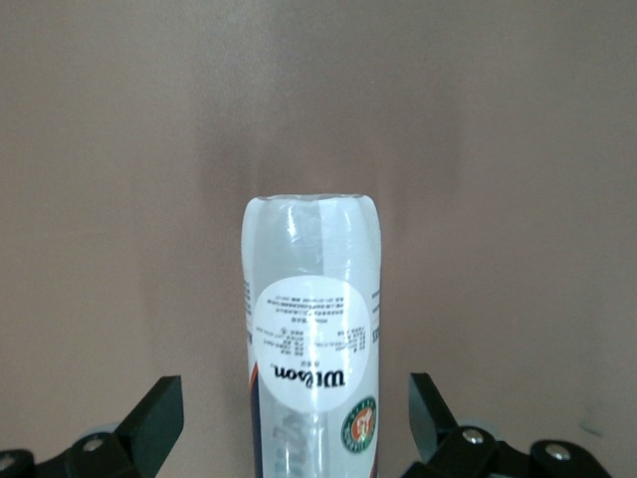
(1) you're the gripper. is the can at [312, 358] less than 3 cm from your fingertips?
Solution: Yes
